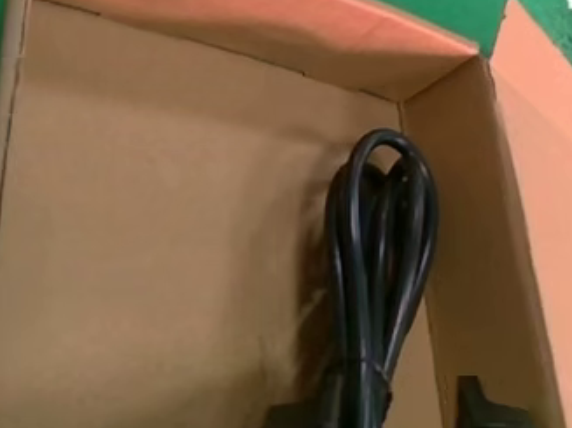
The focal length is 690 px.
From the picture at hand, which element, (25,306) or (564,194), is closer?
(25,306)

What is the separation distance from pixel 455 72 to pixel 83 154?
162mm

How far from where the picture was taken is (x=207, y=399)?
0.733ft

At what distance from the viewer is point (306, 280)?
259 millimetres

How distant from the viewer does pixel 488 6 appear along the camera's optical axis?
395 millimetres

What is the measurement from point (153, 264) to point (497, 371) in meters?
0.14

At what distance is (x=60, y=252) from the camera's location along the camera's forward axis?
208 millimetres

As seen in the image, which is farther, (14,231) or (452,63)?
(452,63)

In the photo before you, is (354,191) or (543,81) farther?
(543,81)

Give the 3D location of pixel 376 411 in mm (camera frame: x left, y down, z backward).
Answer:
(-26, 55, -197)

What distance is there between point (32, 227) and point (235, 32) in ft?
0.33

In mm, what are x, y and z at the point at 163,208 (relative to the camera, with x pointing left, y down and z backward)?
(40, -2, -232)

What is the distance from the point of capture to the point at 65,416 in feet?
0.65

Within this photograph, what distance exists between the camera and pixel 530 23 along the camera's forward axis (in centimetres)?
33.1

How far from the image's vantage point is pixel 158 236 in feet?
0.75

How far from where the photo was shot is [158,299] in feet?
0.73

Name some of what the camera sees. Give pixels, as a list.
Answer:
- black cable coil (378, 245)

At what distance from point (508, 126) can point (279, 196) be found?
0.10 m
